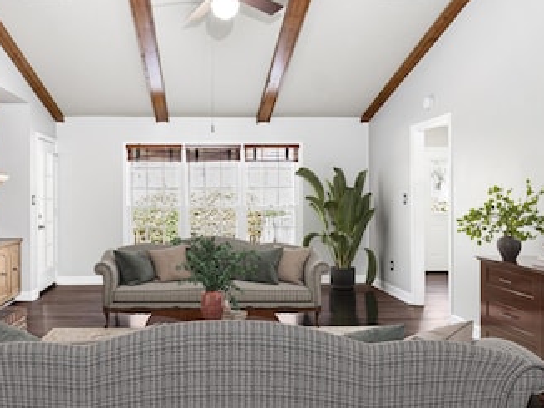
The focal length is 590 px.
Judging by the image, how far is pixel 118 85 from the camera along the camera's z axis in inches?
281

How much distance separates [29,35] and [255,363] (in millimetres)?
5122

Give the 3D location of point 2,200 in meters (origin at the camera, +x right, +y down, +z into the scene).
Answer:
(-3.25, -0.04, 6.79)

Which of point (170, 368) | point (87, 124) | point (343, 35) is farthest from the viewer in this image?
point (87, 124)

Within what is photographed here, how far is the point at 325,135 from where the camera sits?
8.60 metres

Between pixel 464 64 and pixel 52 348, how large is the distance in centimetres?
492

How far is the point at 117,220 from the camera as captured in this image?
27.0 feet

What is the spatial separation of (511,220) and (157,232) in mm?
5287

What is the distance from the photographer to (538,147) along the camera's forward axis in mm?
4658

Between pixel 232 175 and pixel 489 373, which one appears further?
pixel 232 175

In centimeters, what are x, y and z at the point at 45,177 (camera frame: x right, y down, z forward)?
(-301, -35, 754)

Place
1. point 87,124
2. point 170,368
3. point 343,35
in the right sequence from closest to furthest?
point 170,368 < point 343,35 < point 87,124

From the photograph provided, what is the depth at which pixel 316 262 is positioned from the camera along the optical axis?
5.60 metres

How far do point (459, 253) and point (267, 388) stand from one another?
4.17 metres

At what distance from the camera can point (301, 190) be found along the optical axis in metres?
8.57

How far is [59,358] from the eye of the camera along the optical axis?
202 cm

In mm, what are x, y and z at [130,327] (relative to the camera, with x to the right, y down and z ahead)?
(-1292, 1114, 5253)

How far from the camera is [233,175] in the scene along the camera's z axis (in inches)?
334

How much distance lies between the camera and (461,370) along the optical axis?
7.15 ft

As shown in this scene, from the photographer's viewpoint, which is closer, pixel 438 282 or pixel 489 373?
pixel 489 373

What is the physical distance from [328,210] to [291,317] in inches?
125

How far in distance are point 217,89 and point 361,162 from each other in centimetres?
252
